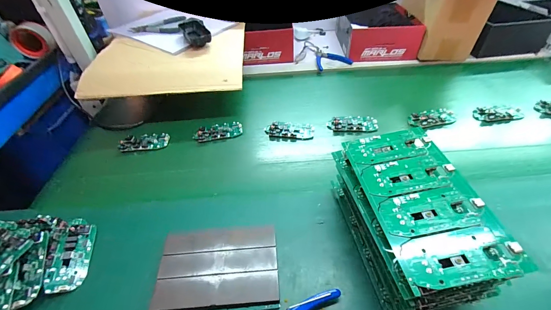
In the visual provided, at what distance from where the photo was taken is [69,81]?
2.064 feet

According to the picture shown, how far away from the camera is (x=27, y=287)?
0.307 metres

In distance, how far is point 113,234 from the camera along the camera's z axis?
364 mm

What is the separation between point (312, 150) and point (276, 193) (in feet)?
0.414

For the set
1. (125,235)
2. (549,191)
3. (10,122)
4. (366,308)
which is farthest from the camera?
(10,122)

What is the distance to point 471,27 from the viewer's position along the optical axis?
2.021 ft

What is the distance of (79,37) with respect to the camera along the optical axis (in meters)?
0.595

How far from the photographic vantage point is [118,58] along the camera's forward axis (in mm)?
549

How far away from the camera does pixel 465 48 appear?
2.137ft

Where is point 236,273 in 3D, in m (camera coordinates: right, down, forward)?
(-0.048, 0.146, 0.326)

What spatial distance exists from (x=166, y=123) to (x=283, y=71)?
12.36 inches

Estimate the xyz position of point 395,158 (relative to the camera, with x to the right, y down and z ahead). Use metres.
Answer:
(0.146, 0.005, 0.324)

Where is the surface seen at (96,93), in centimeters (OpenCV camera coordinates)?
(-34.8, -12.0, 51.7)

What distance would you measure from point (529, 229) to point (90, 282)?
0.579m

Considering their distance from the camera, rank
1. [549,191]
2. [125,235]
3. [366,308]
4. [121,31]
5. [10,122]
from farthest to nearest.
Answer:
1. [121,31]
2. [10,122]
3. [549,191]
4. [125,235]
5. [366,308]

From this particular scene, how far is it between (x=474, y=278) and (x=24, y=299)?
1.523 ft

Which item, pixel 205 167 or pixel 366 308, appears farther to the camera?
pixel 205 167

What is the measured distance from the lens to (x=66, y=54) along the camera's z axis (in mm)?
626

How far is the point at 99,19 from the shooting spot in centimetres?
80.7

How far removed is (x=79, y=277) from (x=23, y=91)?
1.262 feet

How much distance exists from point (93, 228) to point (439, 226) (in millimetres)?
432

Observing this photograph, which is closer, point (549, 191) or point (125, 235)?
point (125, 235)

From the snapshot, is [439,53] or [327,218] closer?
[327,218]
